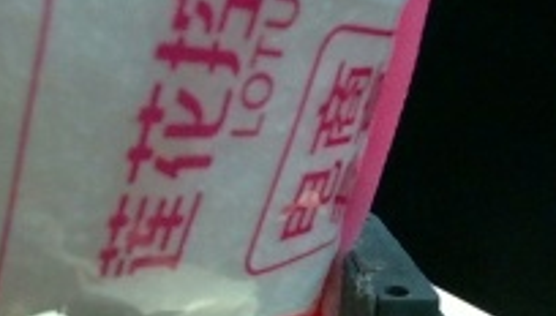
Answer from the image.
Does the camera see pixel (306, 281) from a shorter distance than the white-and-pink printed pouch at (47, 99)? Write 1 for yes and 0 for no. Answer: 0
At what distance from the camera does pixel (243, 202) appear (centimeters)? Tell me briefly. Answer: Somewhere near 6.6 centimeters.
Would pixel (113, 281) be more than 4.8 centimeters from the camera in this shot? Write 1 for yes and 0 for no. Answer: 1
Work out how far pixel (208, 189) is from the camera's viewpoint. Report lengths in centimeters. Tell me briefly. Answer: The camera is 6.3 centimeters from pixel (208, 189).
